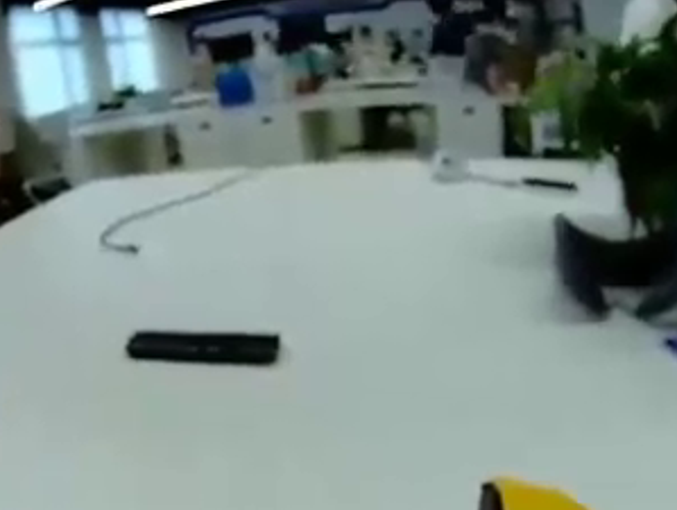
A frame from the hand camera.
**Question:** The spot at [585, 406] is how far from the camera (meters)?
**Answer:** 0.333 m

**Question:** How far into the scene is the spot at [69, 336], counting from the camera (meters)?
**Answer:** 0.463 m

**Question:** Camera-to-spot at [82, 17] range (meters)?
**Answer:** 4.013 m

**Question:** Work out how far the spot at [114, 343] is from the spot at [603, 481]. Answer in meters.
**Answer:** 0.460 m

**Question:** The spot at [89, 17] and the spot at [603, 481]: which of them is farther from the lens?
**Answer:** the spot at [89, 17]

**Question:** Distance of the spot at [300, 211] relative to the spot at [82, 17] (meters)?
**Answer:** 4.719 m

